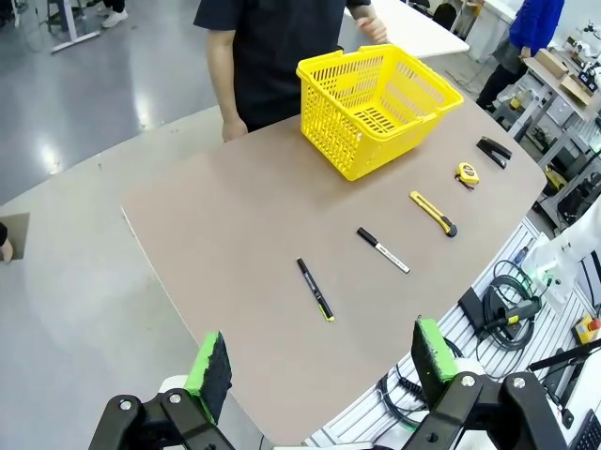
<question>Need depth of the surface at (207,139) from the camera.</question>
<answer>Approx. 193.0 centimetres.</answer>
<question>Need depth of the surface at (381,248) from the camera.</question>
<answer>Approx. 68.6 centimetres.</answer>
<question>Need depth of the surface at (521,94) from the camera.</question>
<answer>Approx. 209.5 centimetres.</answer>
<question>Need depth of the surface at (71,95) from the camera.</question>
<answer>Approx. 196.4 centimetres.</answer>
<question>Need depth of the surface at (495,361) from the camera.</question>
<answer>Approx. 75.4 centimetres.</answer>
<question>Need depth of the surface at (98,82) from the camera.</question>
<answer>Approx. 206.0 centimetres.</answer>
